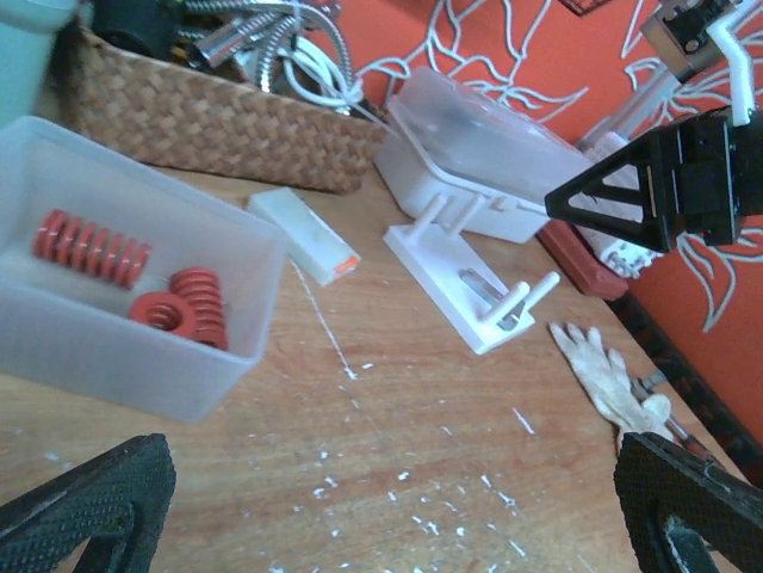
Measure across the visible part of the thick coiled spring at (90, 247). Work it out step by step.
Real size: about 2.6 cm
Opposite edges: (82, 272), (98, 228)
Apparent size = sqrt((98 - 82)^2 + (272 - 228)^2) = 47 px
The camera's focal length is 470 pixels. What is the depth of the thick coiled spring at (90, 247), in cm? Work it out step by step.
Depth = focal length * real size / apparent size = 470 * 2.6 / 47 = 26.0 cm
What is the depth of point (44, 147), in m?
0.238
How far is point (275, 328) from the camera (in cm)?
32.6
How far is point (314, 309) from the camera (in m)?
0.360
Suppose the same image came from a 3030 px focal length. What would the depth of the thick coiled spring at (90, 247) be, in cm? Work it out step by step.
Depth = focal length * real size / apparent size = 3030 * 2.6 / 47 = 167.6 cm
